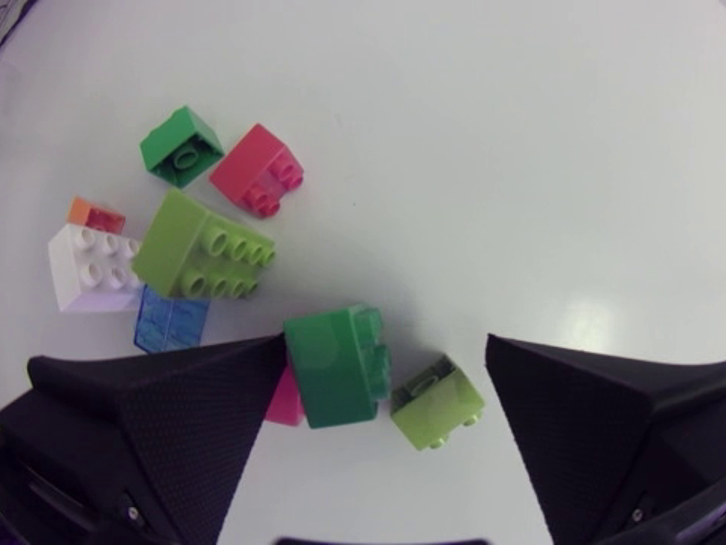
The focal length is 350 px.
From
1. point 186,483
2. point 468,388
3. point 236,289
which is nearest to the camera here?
point 186,483

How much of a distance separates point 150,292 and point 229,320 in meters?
0.042

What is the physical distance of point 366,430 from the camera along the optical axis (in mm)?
148

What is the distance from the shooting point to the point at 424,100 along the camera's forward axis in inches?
6.10

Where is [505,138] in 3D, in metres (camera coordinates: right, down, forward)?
(0.070, -0.066, 0.150)

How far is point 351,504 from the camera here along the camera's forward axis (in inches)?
5.77

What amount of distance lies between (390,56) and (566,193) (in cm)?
11.6

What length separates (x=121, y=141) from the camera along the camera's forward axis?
171mm

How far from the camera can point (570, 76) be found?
14.9 centimetres

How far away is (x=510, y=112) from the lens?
5.93 inches

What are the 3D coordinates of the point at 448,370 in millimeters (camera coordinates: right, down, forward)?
(31, 37, 122)

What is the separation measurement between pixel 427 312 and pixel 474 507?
108 millimetres

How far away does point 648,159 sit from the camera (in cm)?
14.2

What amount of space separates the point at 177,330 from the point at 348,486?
0.109 metres

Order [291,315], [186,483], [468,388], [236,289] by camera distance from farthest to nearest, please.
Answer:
[291,315] > [236,289] > [468,388] > [186,483]

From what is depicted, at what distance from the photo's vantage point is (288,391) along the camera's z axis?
0.120m

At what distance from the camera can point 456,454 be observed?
0.144 meters

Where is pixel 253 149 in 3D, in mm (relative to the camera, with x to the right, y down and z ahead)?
(-45, -49, 128)

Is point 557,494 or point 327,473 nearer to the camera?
point 557,494

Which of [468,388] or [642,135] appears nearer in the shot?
[468,388]

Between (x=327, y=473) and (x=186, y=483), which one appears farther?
(x=327, y=473)

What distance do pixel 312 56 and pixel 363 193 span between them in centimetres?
8.8

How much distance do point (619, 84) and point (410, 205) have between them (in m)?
0.161
